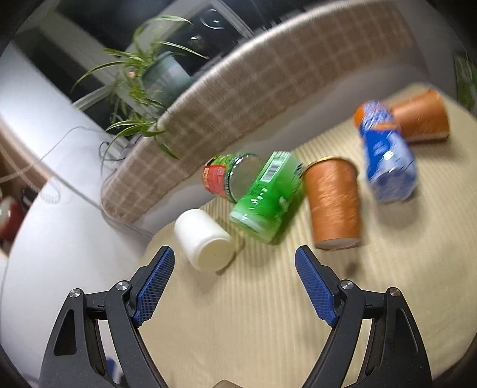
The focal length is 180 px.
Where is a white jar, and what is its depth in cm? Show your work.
Location: (206, 240)
Edge pixels: (187, 258), (219, 224)
Apparent size = √((219 - 187)² + (258 - 224)²) = 47 px
Actual size ≈ 6.7 cm
Depth = focal length × actual size / apparent size = 180 × 6.7 / 47 = 25.7 cm
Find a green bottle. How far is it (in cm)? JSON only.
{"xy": [268, 196], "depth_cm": 22.2}
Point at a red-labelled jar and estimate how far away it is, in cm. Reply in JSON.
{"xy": [229, 176], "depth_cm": 25.9}
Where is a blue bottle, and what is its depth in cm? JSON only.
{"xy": [386, 155], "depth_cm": 13.1}
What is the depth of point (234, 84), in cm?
26.3
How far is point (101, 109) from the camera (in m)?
0.649
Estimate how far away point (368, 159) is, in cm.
15.8
